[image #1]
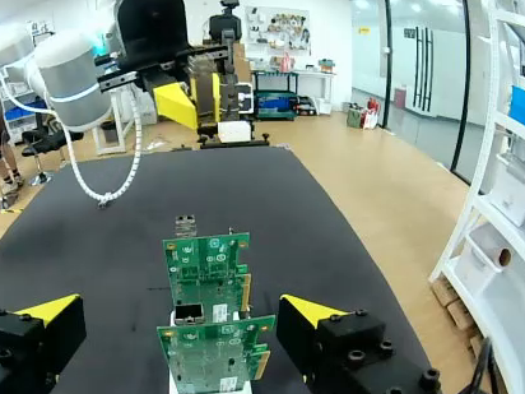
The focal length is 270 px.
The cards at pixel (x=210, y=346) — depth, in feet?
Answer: Roughly 0.5 feet.
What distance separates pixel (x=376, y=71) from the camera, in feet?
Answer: Roughly 12.9 feet.
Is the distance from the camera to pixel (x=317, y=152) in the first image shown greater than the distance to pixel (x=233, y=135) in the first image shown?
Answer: yes
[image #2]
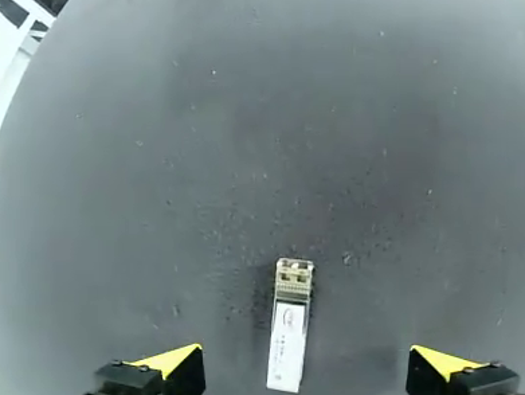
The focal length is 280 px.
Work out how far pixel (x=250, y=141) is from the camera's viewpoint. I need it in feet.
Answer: Around 0.4 feet.
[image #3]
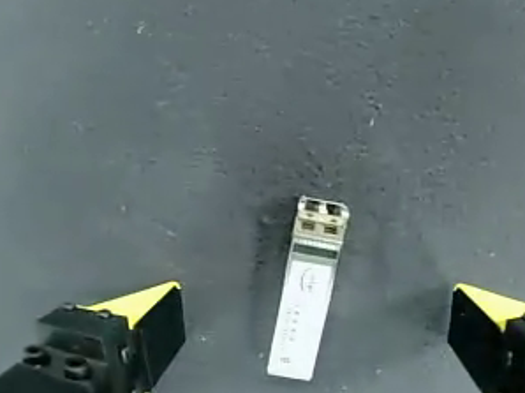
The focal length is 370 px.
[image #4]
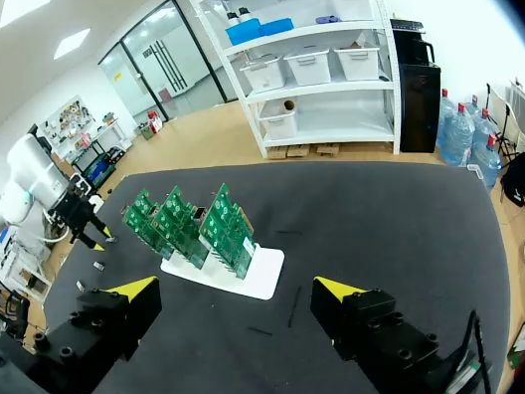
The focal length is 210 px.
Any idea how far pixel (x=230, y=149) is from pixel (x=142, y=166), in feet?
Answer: Looks like 5.2 feet.
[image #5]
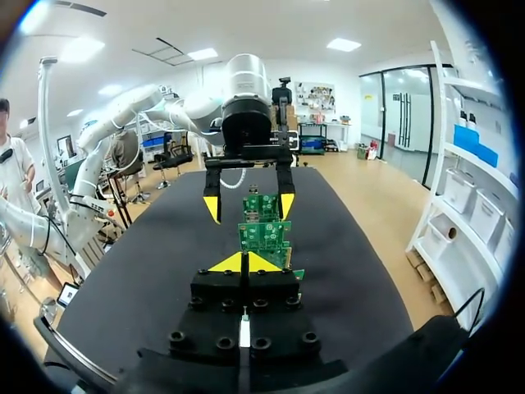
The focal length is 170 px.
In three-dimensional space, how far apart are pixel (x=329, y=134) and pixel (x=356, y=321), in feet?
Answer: approx 15.4 feet
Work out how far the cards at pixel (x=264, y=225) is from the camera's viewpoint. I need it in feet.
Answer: 0.7 feet or so.
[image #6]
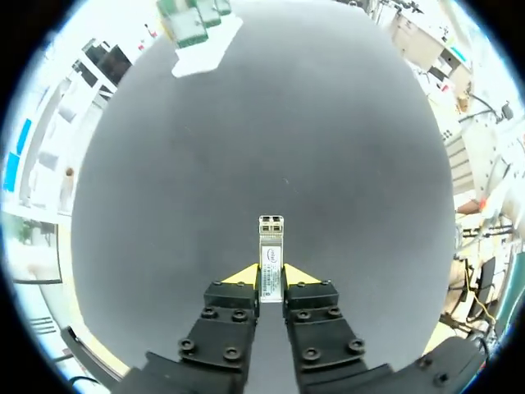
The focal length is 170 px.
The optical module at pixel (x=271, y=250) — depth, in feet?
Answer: About 0.3 feet from the camera.
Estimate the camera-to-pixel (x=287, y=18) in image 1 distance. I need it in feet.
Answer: I'd estimate 12.0 feet.
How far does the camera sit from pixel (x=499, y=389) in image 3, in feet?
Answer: Roughly 0.2 feet from the viewpoint.
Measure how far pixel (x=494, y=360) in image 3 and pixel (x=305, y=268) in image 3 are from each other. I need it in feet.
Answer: Roughly 0.2 feet in a straight line.
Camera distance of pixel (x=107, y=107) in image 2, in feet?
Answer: 0.5 feet or so.
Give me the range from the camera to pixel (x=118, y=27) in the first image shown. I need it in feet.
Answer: Estimated at 0.6 feet.
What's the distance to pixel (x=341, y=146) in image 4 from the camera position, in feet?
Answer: Around 5.4 feet.
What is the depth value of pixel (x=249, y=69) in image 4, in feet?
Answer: It's about 4.2 feet away.
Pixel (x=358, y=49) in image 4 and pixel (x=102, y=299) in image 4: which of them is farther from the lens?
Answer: Pixel (x=358, y=49) in image 4 sits farther back.
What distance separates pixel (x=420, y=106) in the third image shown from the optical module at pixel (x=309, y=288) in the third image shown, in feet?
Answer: Roughly 0.2 feet.
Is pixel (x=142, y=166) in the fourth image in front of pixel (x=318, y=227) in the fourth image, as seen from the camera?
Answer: no
